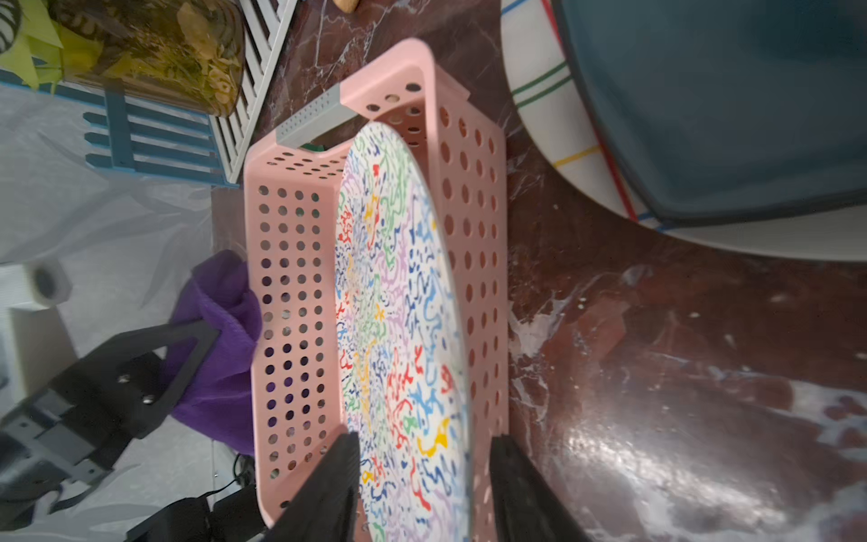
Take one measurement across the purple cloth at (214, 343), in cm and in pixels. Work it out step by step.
Actual size ≈ 15.1 cm
Endpoints: (208, 436), (220, 252)
Size in the image = √((220 − 208)² + (436 − 252)²) = 184 px
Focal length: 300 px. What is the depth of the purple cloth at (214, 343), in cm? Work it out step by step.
Depth = focal length × actual size / size in the image = 300 × 15.1 / 184 = 24.6 cm
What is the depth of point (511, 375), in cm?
19.4
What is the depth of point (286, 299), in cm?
28.4
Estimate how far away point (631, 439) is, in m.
0.152
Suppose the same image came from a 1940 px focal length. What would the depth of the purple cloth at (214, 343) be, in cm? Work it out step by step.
Depth = focal length × actual size / size in the image = 1940 × 15.1 / 184 = 159.2 cm
